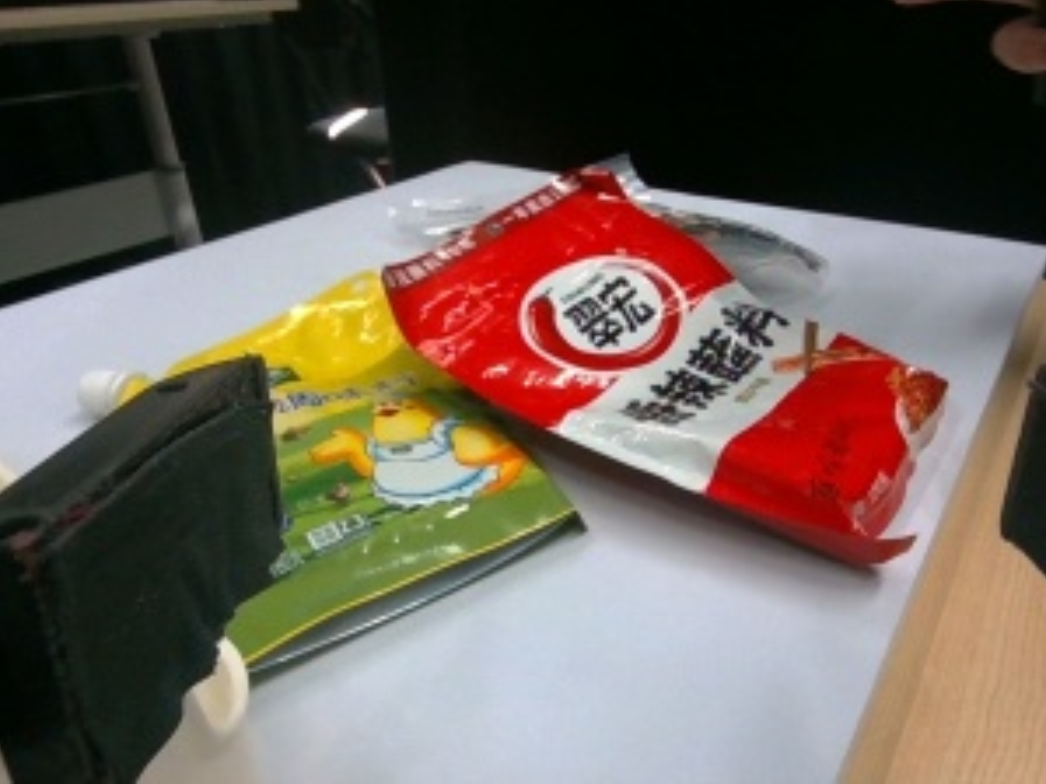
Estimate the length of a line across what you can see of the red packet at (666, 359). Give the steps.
Real size: about 20.6 cm
Endpoints: (464, 235), (899, 502)
Size in pixels = sqrt((899 - 464)^2 + (502 - 235)^2) = 510 px
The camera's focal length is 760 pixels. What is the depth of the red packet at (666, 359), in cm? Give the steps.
Distance = focal length * real size / size in pixels = 760 * 20.6 / 510 = 30.7 cm
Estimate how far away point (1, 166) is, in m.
1.578
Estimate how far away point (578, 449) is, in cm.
30.3
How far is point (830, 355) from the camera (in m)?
0.318
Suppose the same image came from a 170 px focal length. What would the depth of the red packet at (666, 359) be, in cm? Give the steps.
Distance = focal length * real size / size in pixels = 170 * 20.6 / 510 = 6.9 cm
